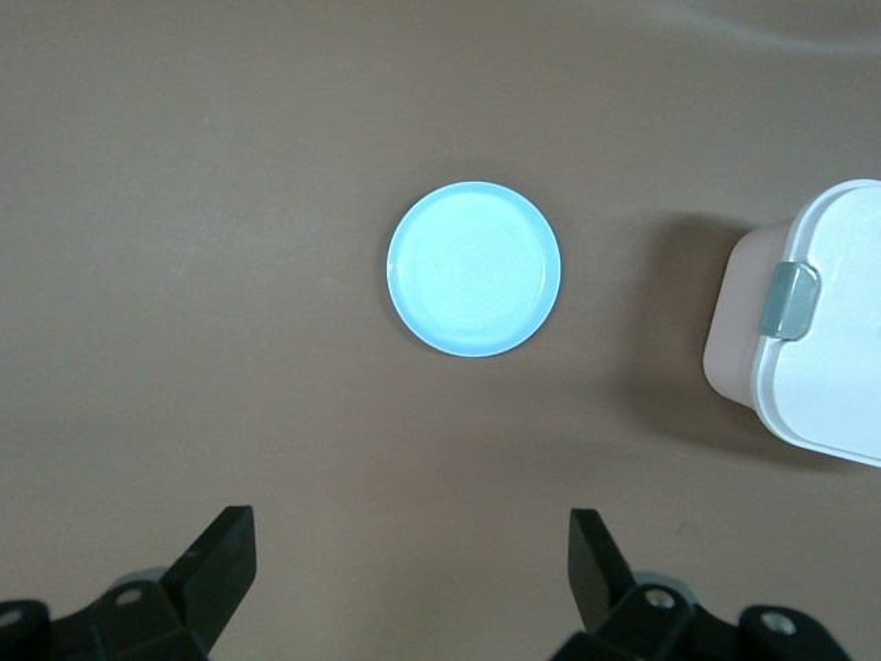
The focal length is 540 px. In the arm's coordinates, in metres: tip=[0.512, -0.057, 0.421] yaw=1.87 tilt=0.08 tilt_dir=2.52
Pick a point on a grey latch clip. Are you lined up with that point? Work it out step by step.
Grey latch clip: at (793, 299)
Spot straight below the gripper: (411, 378)
Gap right in the picture ~ 0.326 m
Gap up in the picture ~ 0.075 m
Picture right, in the arm's axes = (cos(yaw), sin(yaw)) = (cos(1.87), sin(1.87)) = (-0.295, 0.956)
Picture up, in the arm's axes = (-sin(yaw), cos(yaw)) = (-0.956, -0.295)
Move = gap right * picture right + gap up * picture up = 0.326 * (-0.295, 0.956) + 0.075 * (-0.956, -0.295) = (-0.168, 0.290) m
New position = tip + move = (0.512, -0.057) + (-0.168, 0.290) = (0.344, 0.233) m
Length of the move = sqrt((-0.168)**2 + 0.290**2) = 0.335 m
Lined up (within 0.02 m)? 0.335 >= 0.02, so no
